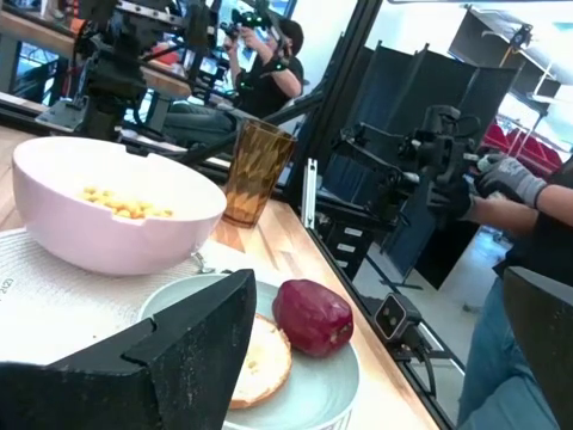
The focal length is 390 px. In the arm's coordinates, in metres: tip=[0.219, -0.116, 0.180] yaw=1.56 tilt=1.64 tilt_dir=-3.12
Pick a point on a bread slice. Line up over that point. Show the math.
Bread slice: pixel (265, 369)
Going straight down, the gripper lands: below the image
Gap right in the image ~ -0.006 m
Gap up in the image ~ 0.159 m
Image right, in the arm's axes = (cos(yaw), sin(yaw)) = (cos(1.56), sin(1.56)) = (0.011, 1.000)
Image up, in the arm's axes = (-sin(yaw), cos(yaw)) = (-1.000, 0.011)
Move = gap right * image right + gap up * image up = -0.006 * (0.011, 1.000) + 0.159 * (-1.000, 0.011) = (-0.159, -0.004) m
Target = tip + move = (0.219, -0.116) + (-0.159, -0.004) = (0.060, -0.120) m
Distance to move = sqrt((-0.159)**2 + (-0.004)**2) = 0.159 m
Lined up before moving (within 0.02 m)? 0.159 >= 0.02, so no
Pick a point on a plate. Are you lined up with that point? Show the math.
Plate: pixel (310, 405)
Going straight down, the gripper lands: below the image
Gap right in the image ~ 0.041 m
Gap up in the image ~ 0.164 m
Image right, in the arm's axes = (cos(yaw), sin(yaw)) = (cos(1.56), sin(1.56)) = (0.011, 1.000)
Image up, in the arm's axes = (-sin(yaw), cos(yaw)) = (-1.000, 0.011)
Move = gap right * image right + gap up * image up = 0.041 * (0.011, 1.000) + 0.164 * (-1.000, 0.011) = (-0.164, 0.043) m
Target = tip + move = (0.219, -0.116) + (-0.164, 0.043) = (0.055, -0.073) m
Distance to move = sqrt((-0.164)**2 + 0.043**2) = 0.170 m
Lined up (within 0.02 m)? 0.170 >= 0.02, so no
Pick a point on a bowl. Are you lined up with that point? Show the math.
Bowl: pixel (109, 244)
Going straight down, the gripper lands: below the image
Gap right in the image ~ -0.162 m
Gap up in the image ~ 0.194 m
Image right, in the arm's axes = (cos(yaw), sin(yaw)) = (cos(1.56), sin(1.56)) = (0.011, 1.000)
Image up, in the arm's axes = (-sin(yaw), cos(yaw)) = (-1.000, 0.011)
Move = gap right * image right + gap up * image up = -0.162 * (0.011, 1.000) + 0.194 * (-1.000, 0.011) = (-0.196, -0.160) m
Target = tip + move = (0.219, -0.116) + (-0.196, -0.160) = (0.023, -0.276) m
Distance to move = sqrt((-0.196)**2 + (-0.160)**2) = 0.253 m
Lined up (within 0.02 m)? 0.253 >= 0.02, so no
